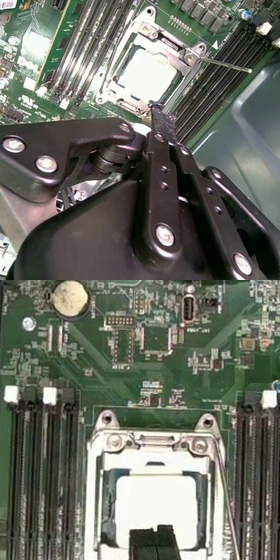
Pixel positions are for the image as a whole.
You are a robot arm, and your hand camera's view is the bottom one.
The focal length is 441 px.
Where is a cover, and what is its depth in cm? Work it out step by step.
Location: (153, 444)
Edges: (86, 496), (227, 499)
Size in the image = √((227 - 86)² + (499 - 496)²) = 141 px
Real size ≈ 7.7 cm
Depth = focal length · real size / size in the image = 441 · 7.7 / 141 = 24.1 cm
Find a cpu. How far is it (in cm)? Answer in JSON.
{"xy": [153, 500], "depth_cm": 23.4}
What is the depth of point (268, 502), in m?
0.238
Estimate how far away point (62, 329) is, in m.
0.248
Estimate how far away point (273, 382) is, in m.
0.243
